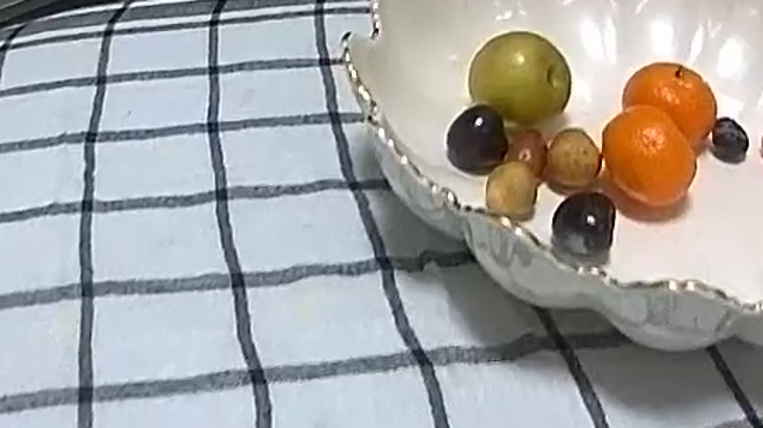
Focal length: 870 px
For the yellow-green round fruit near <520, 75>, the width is 48mm.
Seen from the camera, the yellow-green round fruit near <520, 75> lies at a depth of 381mm.
